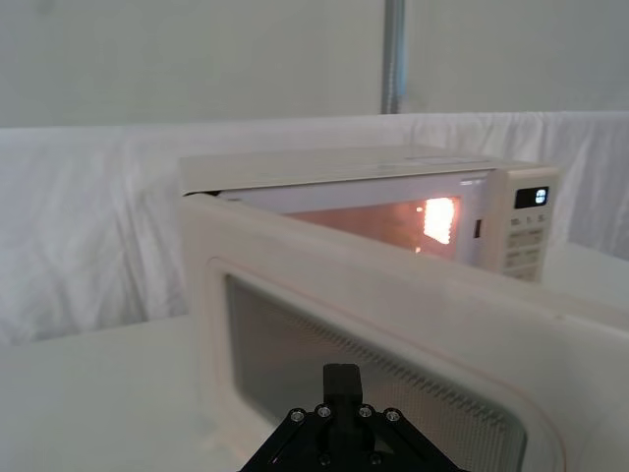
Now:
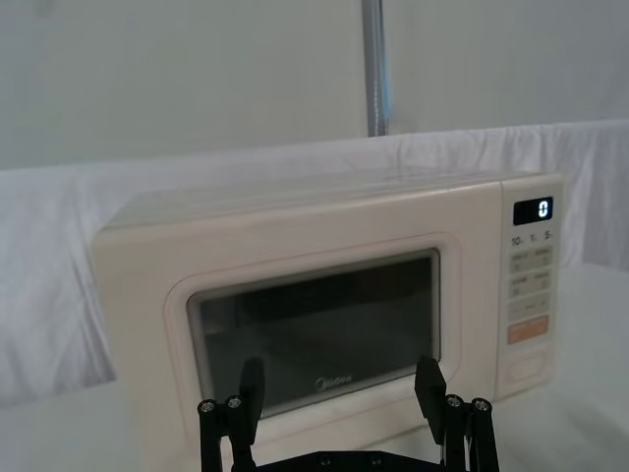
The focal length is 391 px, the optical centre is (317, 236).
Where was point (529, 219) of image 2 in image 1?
[527, 204]
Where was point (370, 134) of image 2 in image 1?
[383, 108]
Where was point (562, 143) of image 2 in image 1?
[562, 130]
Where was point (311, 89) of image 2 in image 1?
[331, 61]
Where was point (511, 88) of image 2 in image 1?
[520, 72]
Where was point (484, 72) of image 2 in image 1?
[496, 54]
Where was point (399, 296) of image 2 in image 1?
hidden
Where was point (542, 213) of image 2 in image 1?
[538, 200]
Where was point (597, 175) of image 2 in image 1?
[590, 163]
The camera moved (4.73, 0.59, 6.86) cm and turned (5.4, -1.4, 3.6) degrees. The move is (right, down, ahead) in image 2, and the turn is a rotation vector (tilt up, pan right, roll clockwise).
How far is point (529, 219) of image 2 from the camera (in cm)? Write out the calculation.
Same point in image 1: (527, 204)
Lens distortion: small
Corrected for the turn = (527, 204) rotated by (-5.4, 1.4, -3.6) degrees = (537, 227)
Shift in x = 537 - 529 = 8 px, too small to triangulate
Depth by eye ≈ 38.9 cm
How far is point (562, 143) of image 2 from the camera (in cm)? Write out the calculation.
Same point in image 1: (562, 130)
Lens distortion: small
Corrected for the turn = (562, 130) rotated by (-5.4, 1.4, -3.6) degrees = (564, 152)
Shift in y = 152 - 143 = 9 px, too small to triangulate
Depth by eye ≈ 85.8 cm
